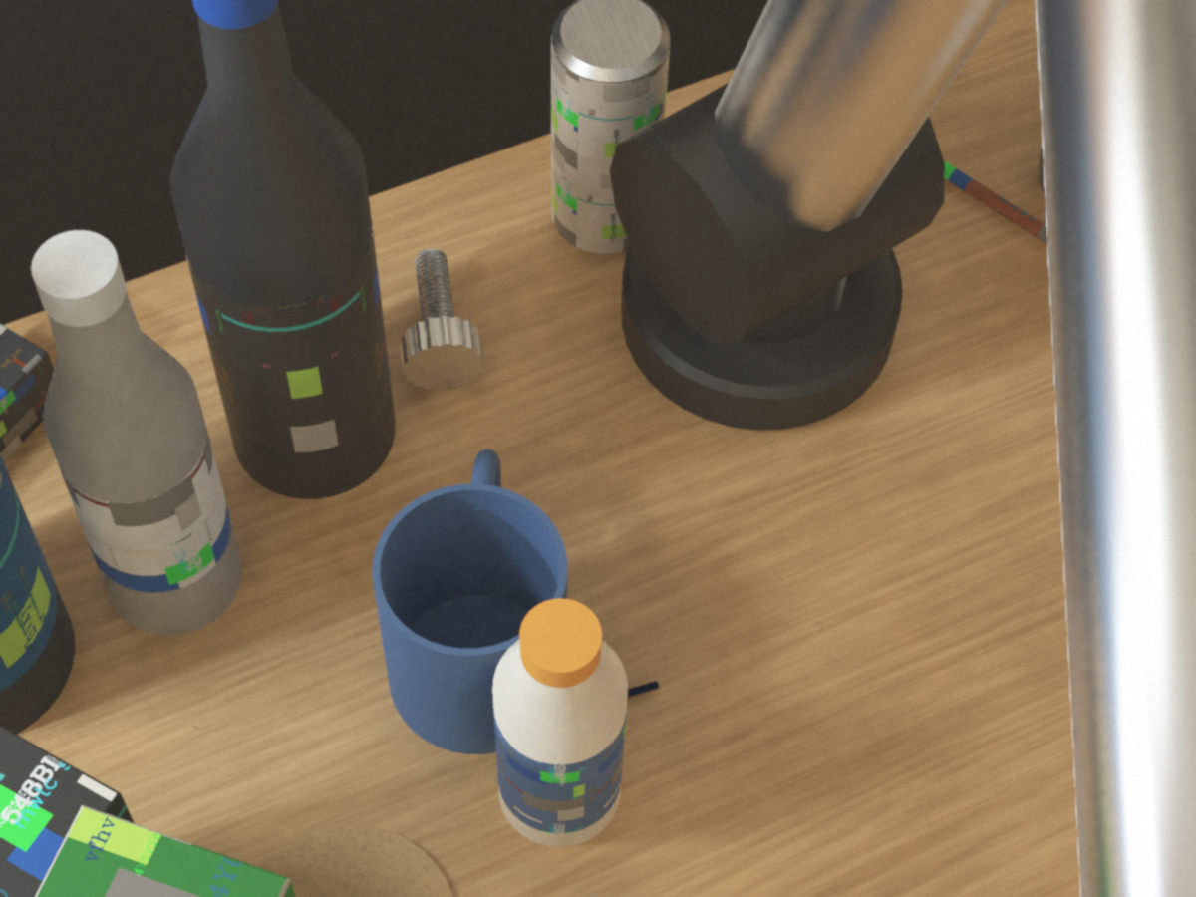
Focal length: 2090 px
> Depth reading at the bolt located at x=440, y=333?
I'd estimate 96.0 cm.
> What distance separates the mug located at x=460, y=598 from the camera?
About 92.6 cm.
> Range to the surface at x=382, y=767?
Depth: 88.7 cm.
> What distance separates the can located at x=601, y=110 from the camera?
It's roughly 93.6 cm from the lens.
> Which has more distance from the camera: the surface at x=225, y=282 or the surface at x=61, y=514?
Looks like the surface at x=61, y=514.
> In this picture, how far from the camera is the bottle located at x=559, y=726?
Roughly 77.8 cm.
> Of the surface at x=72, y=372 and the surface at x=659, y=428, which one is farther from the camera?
The surface at x=659, y=428, it's more distant.
